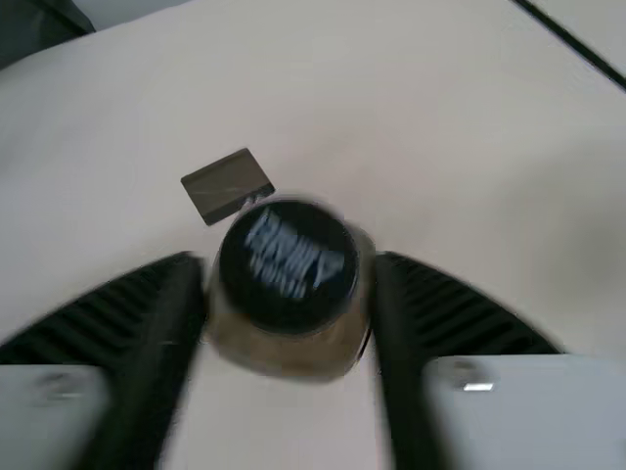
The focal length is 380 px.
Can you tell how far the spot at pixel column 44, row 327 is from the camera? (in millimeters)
84 millimeters
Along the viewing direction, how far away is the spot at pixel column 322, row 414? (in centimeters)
24.2 centimeters
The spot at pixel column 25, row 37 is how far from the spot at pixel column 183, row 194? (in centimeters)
22.3 centimeters
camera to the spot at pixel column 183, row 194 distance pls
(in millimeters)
304 millimeters
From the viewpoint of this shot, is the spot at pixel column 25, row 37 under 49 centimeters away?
Yes
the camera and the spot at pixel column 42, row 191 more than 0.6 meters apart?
No
